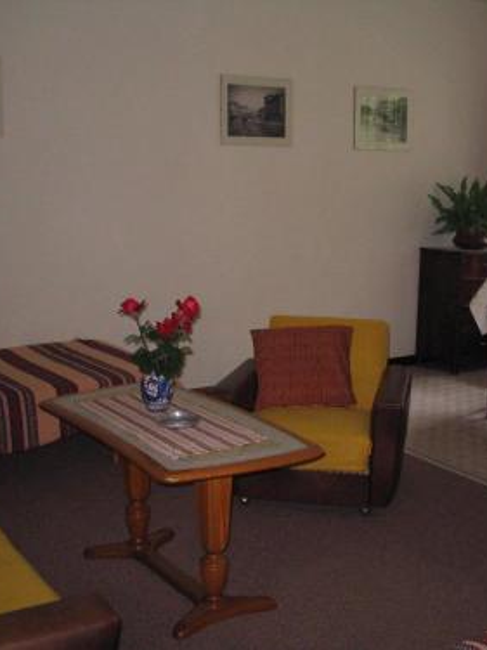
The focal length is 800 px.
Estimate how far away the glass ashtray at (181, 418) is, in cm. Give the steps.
Edges: (159, 415), (198, 420)
Real span ≈ 13.6 cm
Span in the image = √((198 − 159)² + (420 − 415)²) = 39 px
Distance from the camera = focal length × real span ÷ span in the image = 800 × 13.6 ÷ 39 = 279.0 cm
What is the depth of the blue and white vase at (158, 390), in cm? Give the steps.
Edges: (156, 374), (156, 412)
Real span ≈ 13.4 cm
Span in the image = 412 − 374 = 38 px
Distance from the camera = focal length × real span ÷ span in the image = 800 × 13.4 ÷ 38 = 282.1 cm
